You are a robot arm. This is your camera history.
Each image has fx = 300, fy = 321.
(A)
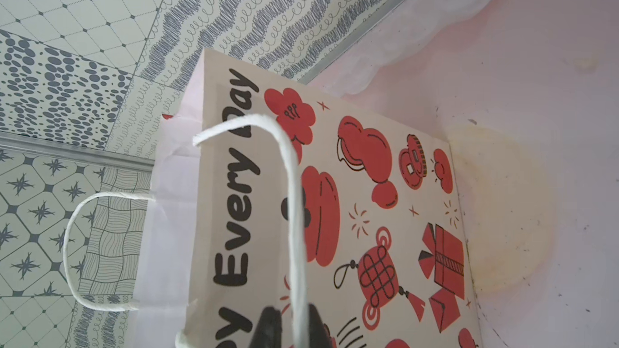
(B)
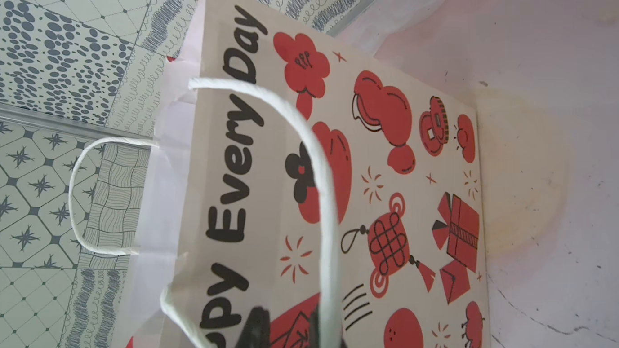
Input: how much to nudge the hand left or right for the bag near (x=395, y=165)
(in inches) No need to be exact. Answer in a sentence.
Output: I'd say 3 in to the right.
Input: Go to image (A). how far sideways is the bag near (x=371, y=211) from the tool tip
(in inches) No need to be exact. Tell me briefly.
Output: Something like 2 in to the right.
